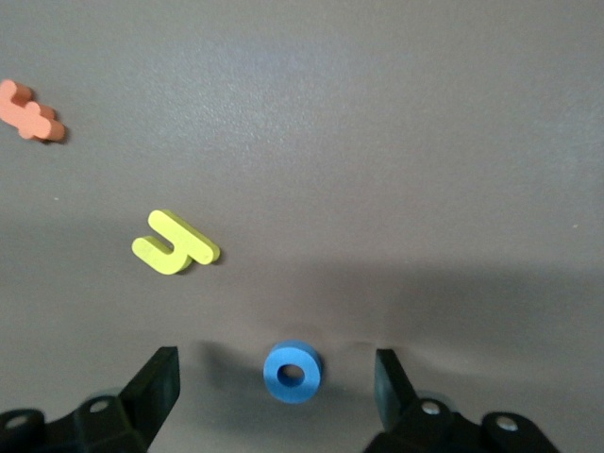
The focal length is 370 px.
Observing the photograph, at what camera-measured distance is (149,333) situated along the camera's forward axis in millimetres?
170

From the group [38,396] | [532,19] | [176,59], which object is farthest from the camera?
[38,396]

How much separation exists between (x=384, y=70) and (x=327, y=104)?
0.026m

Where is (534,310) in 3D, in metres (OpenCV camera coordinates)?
(0.093, 0.033, 0.145)

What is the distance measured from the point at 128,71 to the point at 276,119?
71 mm

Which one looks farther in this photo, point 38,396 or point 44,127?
point 38,396

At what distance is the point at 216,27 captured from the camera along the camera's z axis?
154mm

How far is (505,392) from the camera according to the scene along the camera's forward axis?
15.0 centimetres

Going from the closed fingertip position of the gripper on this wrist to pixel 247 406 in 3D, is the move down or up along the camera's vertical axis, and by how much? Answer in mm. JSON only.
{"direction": "down", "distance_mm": 22}

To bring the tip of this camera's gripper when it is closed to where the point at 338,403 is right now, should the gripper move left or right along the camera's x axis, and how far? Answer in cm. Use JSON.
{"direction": "right", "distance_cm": 2.6}

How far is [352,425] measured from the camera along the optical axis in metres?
0.160

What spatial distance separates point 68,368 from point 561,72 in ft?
0.829

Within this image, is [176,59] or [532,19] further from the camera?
[176,59]

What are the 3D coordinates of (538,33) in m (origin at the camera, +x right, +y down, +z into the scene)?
(0.089, -0.074, 0.137)

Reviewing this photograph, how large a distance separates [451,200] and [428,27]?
0.226 feet

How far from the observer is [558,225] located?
0.142 m

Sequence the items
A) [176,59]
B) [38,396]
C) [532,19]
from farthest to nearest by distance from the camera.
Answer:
[38,396] → [176,59] → [532,19]

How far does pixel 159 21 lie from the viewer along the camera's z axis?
158 mm

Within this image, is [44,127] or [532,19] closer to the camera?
[532,19]

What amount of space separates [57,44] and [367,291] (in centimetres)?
17.8

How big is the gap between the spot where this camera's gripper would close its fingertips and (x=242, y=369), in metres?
0.018

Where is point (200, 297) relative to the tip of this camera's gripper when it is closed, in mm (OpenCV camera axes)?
(-36, -28, 1)

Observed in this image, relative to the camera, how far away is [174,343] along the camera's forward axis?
169mm

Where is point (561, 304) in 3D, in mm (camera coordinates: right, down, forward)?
(102, 30, 144)

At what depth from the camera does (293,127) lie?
0.502 feet

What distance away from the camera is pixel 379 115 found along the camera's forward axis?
14.8 cm

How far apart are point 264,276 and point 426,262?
0.225 feet
